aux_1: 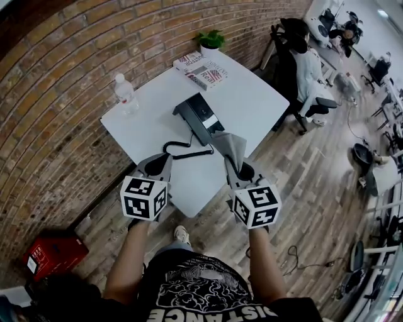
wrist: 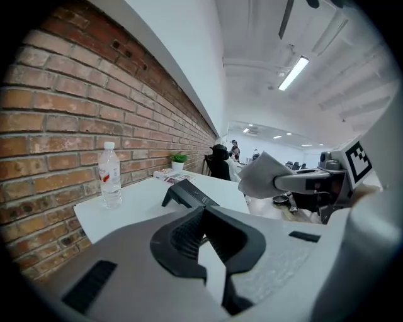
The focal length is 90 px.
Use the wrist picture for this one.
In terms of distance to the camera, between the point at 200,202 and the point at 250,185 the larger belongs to the point at 200,202.
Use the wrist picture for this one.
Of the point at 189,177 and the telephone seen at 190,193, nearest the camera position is the telephone seen at 190,193.
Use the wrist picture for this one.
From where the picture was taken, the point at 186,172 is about 80.0cm away.
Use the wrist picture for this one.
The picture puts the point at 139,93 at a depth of 37.0cm.
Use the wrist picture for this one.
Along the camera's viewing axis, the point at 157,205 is 34.1cm out.
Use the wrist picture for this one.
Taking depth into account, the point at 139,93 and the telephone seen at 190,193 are 53.5cm apart.
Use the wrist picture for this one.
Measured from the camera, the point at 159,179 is 59.0cm away.
